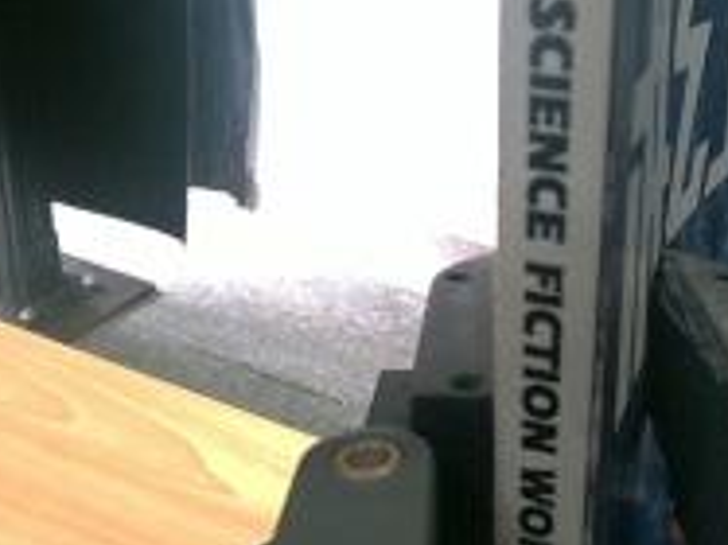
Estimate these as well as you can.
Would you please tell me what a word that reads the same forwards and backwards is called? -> It is called a palindrome.
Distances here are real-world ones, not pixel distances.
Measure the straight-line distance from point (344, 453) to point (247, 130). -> 1863 mm
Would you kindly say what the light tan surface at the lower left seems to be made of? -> Wood or wood-effect laminate
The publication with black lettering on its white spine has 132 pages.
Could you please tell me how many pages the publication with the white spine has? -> It has 132 pages.
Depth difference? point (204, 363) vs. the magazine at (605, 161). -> 1415 mm
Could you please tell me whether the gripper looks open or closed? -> It looks partly open, with the printed item between its dark fingers.
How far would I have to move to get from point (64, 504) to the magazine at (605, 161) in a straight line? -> 332 mm
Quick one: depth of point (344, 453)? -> 73 mm
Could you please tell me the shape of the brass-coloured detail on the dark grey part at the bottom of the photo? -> It is ring-shaped, like a rounded oval.
